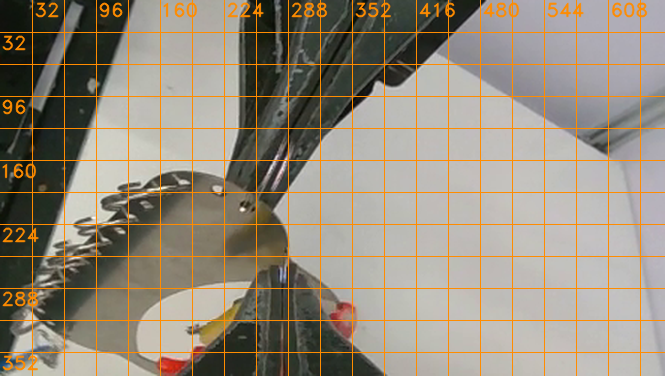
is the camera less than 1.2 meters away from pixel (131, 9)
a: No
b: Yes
b

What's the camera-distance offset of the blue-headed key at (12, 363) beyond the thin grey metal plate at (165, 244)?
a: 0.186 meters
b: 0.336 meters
a

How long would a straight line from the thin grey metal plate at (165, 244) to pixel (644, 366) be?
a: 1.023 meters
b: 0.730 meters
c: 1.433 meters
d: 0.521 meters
b

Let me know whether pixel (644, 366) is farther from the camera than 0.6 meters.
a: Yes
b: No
a

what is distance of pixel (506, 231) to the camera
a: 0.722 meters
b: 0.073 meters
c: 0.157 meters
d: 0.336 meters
a

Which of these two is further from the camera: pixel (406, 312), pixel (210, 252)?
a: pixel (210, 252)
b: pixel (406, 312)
b

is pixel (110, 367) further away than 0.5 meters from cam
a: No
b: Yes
a

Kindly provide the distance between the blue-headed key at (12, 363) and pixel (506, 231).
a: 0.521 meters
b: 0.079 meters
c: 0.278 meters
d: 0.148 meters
a

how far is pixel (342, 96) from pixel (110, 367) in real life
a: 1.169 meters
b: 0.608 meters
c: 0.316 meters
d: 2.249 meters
c

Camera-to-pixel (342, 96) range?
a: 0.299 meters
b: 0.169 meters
b

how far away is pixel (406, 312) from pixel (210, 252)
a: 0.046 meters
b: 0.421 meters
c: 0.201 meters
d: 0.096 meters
b

